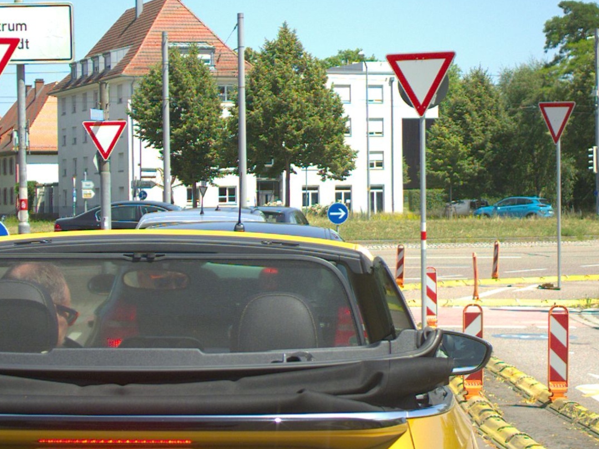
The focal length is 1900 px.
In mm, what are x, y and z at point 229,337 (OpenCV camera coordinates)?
(-170, 276, 4643)

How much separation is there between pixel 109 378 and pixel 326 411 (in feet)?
1.95

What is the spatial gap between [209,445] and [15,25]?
2232 centimetres

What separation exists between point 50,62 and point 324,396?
2216 cm

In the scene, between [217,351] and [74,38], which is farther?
[74,38]

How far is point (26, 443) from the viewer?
11.8ft

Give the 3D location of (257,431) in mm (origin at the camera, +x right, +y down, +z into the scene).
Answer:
(-80, 393, 3636)

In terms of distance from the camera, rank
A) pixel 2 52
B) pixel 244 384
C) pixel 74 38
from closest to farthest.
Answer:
pixel 244 384, pixel 2 52, pixel 74 38

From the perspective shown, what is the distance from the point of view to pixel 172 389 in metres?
3.81

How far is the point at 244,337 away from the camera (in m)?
4.65

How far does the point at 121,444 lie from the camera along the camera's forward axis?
3.59 metres

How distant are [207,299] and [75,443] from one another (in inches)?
43.7

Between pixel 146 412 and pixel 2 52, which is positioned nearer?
pixel 146 412

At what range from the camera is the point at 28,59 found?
70.1ft

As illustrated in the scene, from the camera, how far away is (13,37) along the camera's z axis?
2537 centimetres

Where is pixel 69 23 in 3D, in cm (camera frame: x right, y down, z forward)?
(-309, -269, 2547)

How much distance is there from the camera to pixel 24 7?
83.4ft

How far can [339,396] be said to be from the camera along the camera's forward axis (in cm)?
374

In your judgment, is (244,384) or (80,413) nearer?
(80,413)

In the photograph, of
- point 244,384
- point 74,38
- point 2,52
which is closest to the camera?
point 244,384

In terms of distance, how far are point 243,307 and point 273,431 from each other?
1.04m

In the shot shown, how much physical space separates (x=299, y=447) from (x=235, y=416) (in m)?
0.23

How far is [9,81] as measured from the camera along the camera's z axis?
21.2m
